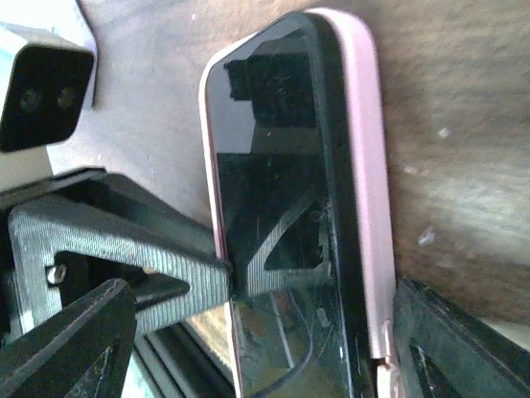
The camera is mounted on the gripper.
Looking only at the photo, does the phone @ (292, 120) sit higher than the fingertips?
yes
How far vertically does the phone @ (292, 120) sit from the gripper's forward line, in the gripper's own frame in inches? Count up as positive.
1.7
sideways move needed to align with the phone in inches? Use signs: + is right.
0.3
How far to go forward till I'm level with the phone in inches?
0.8
